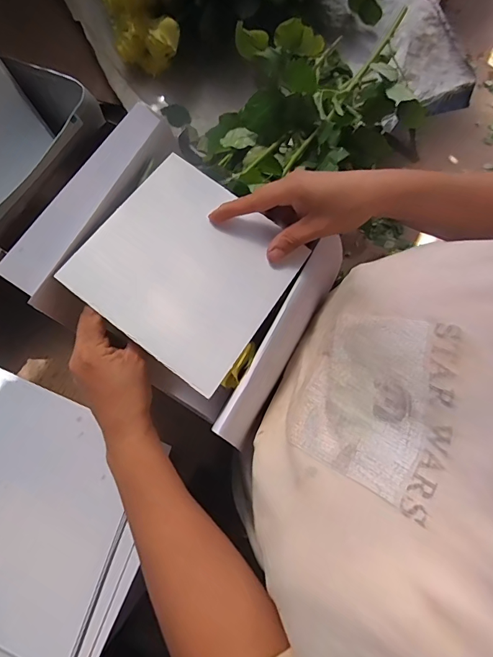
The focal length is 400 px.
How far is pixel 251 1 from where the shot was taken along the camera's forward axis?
20.82 inches

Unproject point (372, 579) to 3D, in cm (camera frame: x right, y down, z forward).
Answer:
(5.7, 11.5, 22.4)

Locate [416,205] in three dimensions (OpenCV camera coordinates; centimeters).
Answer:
(13.5, -10.3, 33.1)

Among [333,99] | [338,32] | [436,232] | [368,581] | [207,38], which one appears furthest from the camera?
[338,32]

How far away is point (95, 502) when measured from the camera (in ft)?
1.45

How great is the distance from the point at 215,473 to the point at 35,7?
838mm

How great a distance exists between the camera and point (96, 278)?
0.31 m

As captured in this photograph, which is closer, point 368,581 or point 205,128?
point 368,581

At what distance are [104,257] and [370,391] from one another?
0.22 metres

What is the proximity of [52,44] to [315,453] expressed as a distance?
2.487ft

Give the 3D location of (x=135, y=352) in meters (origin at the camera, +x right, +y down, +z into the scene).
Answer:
(-0.092, 0.016, 0.327)

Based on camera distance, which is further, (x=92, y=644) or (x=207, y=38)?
(x=207, y=38)

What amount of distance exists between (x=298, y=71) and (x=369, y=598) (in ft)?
1.32

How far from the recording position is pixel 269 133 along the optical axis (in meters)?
0.43

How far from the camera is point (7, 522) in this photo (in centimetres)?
42.2

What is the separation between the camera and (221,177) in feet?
1.31

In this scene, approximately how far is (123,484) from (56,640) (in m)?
0.21

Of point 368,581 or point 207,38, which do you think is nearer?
point 368,581

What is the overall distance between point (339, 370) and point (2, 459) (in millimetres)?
364

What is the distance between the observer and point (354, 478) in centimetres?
26.5

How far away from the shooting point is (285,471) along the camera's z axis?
304 mm

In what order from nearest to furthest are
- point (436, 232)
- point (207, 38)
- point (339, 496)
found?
point (339, 496) → point (436, 232) → point (207, 38)

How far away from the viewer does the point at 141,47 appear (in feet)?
1.79
